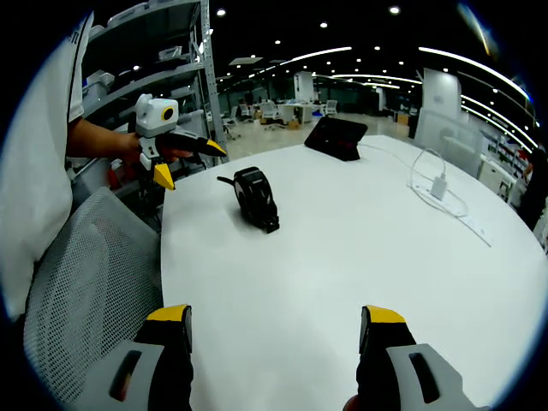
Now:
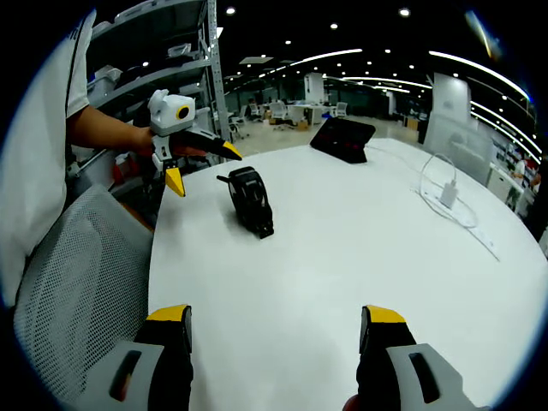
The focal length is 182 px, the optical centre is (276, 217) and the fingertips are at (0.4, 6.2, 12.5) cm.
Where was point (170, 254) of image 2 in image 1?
[180, 253]
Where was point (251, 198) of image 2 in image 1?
[257, 195]
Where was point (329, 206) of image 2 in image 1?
[328, 202]
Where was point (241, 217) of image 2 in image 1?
[246, 214]
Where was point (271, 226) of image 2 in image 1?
[277, 221]
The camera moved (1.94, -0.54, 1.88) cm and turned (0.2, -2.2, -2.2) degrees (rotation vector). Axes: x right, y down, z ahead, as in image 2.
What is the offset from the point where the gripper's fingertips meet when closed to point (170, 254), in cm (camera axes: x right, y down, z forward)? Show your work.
In image 1: (180, 253)
Lens distortion: too large to triangulate
Estimated depth ~ 25.2 cm
Right of the camera ~ -17.0 cm
Down from the camera ~ 6.0 cm
Offset = (right, down, depth) - fingertips = (-17.0, 6.0, 25.2) - (0.4, 6.2, 12.5) = (-17.4, -0.2, 12.7) cm
Between the fingers? no
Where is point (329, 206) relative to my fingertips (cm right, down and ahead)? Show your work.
In image 1: (328, 202)
Lens distortion: small
Corrected for the turn = (328, 202) rotated by (-0.2, 2.2, 2.2) degrees = (336, 205)
Parallax in x = 336 - 329 = 7 px, too small to triangulate
Estimated depth ~ 32.3 cm
Right of the camera ~ 9.6 cm
Down from the camera ~ -2.0 cm
Offset = (right, down, depth) - fingertips = (9.6, -2.0, 32.3) - (0.4, 6.2, 12.5) = (9.2, -8.2, 19.8) cm
Between the fingers? no
